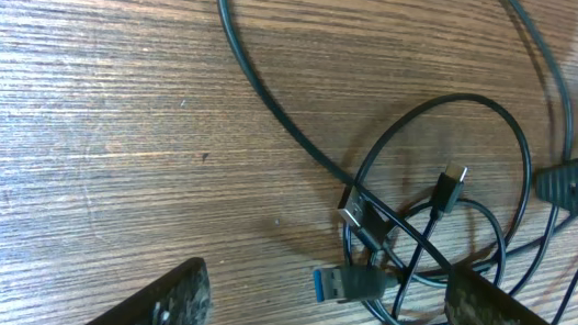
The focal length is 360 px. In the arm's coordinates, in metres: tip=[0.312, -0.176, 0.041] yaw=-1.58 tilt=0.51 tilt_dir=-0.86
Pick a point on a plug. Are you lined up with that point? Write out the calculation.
Plug: at (346, 283)
Going straight down, the gripper lands at: (279, 219)
Offset right in the picture ≈ 0.027 m
Offset up in the picture ≈ -0.029 m
Picture right, in the arm's axes = (cos(yaw), sin(yaw)) = (cos(-1.58), sin(-1.58)) = (-0.009, -1.000)
Picture up, in the arm's axes = (-sin(yaw), cos(yaw)) = (1.000, -0.009)
Move = offset right * picture right + offset up * picture up = 0.027 * (-0.009, -1.000) + (-0.029) * (1.000, -0.009) = (-0.029, -0.027) m
New position = tip + move = (0.312, -0.176) + (-0.029, -0.027) = (0.283, -0.203) m
Distance to move = sqrt((-0.029)^2 + (-0.027)^2) = 0.040 m
Lined up (within 0.02 m)? 0.040 >= 0.02, so no
